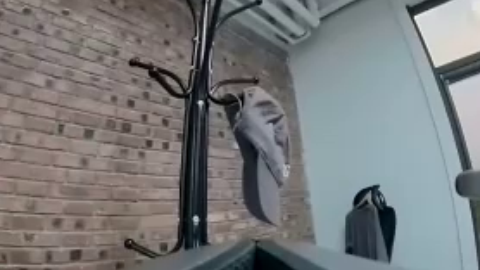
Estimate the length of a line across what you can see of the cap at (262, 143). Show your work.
Physical size ≈ 28.1 cm
Opposite edges: (251, 87), (278, 224)
Size in the image = √((278 − 251)² + (224 − 87)²) = 140 px
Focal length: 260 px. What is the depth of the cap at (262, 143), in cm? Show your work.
Distance = focal length × physical size ÷ size in the image = 260 × 28.1 ÷ 140 = 52.2 cm
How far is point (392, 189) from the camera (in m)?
1.736
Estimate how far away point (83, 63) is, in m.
1.001
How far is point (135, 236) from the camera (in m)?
0.988
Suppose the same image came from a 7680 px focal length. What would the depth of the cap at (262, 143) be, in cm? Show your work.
Distance = focal length × physical size ÷ size in the image = 7680 × 28.1 ÷ 140 = 1541.5 cm
